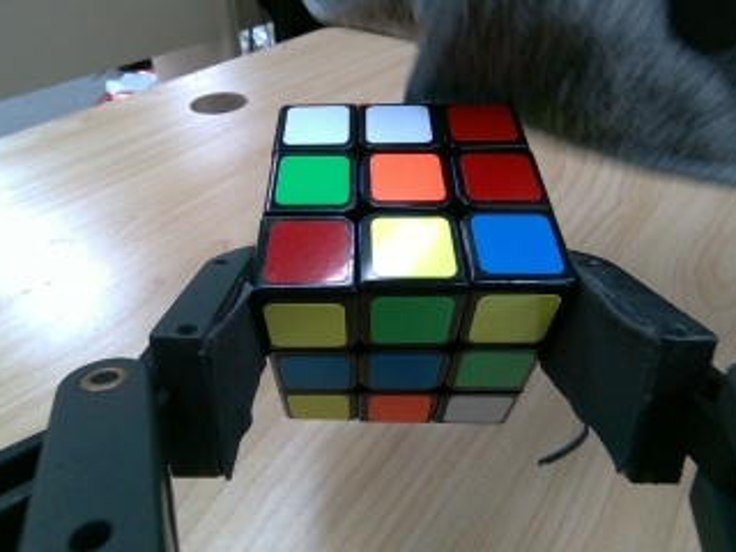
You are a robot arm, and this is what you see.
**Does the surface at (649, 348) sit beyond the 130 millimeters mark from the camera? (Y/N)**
N

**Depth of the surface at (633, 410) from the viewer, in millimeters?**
About 70 millimeters

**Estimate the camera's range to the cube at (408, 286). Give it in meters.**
About 0.085 meters

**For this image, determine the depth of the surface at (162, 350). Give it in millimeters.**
About 70 millimeters

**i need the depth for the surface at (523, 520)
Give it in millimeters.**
About 162 millimeters

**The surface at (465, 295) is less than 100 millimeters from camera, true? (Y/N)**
Y

